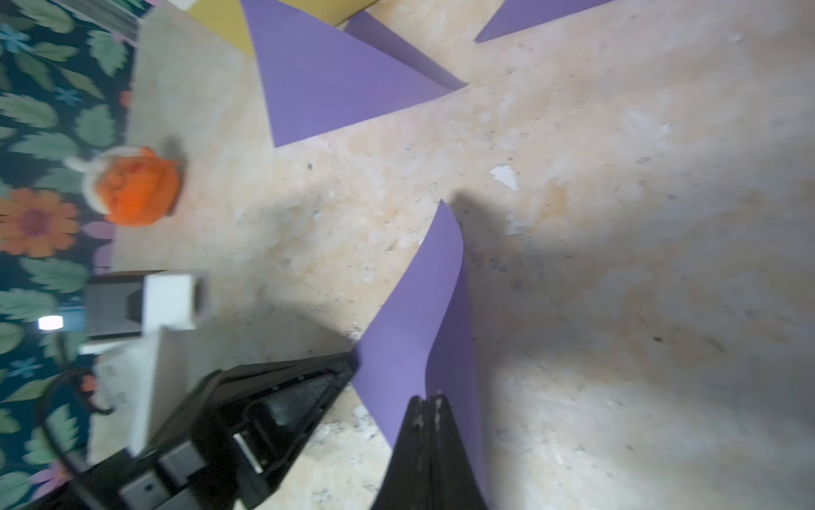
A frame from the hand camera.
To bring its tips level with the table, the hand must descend 8 centimetres.
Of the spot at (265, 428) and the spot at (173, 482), the spot at (173, 482) is higher.
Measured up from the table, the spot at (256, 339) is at 0 centimetres.
